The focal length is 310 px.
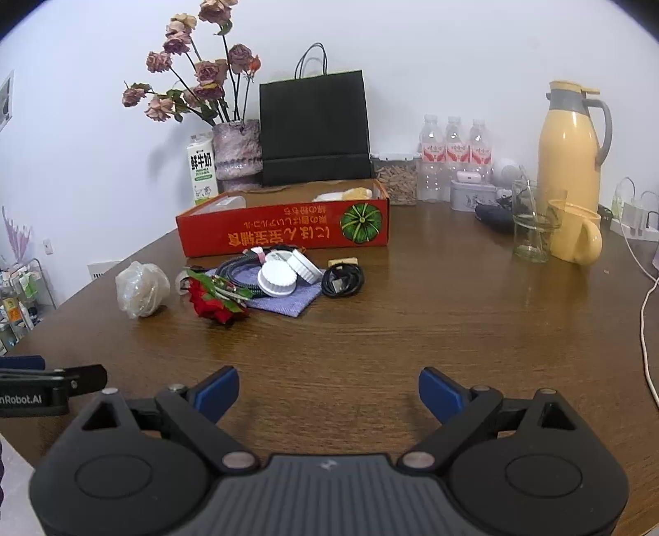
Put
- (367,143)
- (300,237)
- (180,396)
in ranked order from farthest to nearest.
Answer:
(367,143)
(300,237)
(180,396)

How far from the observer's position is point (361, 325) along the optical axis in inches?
10.41

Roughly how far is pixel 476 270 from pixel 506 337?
138 mm

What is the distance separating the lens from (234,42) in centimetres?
60.1

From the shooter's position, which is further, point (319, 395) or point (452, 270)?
point (452, 270)

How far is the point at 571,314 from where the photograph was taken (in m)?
0.244

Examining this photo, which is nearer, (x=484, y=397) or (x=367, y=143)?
(x=484, y=397)

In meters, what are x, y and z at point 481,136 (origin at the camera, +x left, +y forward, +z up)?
(-0.376, 0.618, 0.399)

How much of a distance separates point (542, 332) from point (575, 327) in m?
0.045

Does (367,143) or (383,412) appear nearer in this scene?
(383,412)

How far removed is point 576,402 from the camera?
0.154 meters

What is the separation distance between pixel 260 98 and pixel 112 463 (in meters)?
0.757

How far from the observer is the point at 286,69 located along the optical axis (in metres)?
0.633

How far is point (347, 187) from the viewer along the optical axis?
23.47 inches

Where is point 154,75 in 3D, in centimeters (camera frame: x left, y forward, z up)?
(56.7, 66.9, 71.3)

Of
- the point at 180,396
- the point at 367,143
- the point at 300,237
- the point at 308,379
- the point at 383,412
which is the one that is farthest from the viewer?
the point at 367,143

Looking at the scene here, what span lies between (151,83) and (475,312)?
3.574 ft

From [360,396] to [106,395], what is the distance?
6.06 inches

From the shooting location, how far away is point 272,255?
35.8cm

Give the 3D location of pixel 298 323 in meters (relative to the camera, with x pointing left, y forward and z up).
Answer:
(0.029, 0.274, -0.023)

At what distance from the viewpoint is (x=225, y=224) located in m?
0.426

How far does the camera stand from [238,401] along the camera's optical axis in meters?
0.194

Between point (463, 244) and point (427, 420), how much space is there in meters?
0.334
